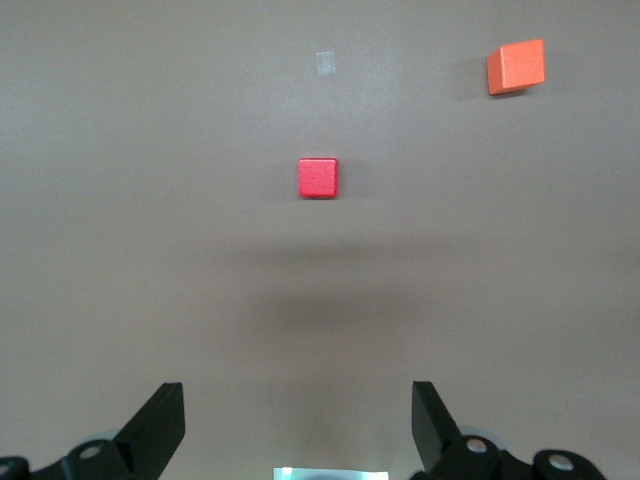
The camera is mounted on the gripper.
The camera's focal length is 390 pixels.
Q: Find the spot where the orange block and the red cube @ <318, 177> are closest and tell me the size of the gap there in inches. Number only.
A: 8
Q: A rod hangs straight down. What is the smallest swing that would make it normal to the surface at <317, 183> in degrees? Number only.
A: 1
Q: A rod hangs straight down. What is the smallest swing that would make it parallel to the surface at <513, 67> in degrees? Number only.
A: 82
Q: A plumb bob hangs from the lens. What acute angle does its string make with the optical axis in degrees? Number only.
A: 13
